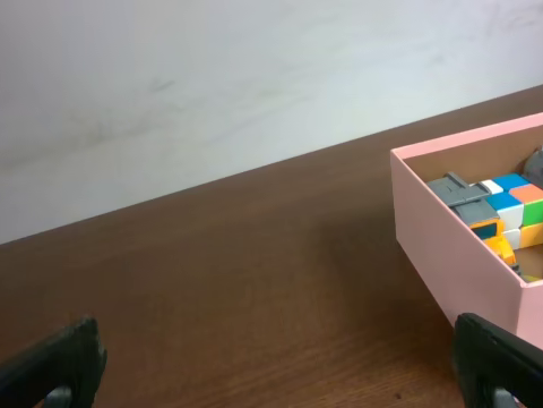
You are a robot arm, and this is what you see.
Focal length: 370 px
Could you figure out which of the spot at pixel (251, 321) and the spot at pixel (456, 211) is farther away?

The spot at pixel (251, 321)

What distance separates the spot at pixel (474, 185) from the camera?

Around 33.1 centimetres

Okay, how far behind the spot at pixel (295, 350) does the spot at pixel (367, 90) sit?

Around 30.9 centimetres

Which is closer to where the photo was taken from, the spot at pixel (80, 203) or the spot at pixel (524, 181)?

The spot at pixel (524, 181)

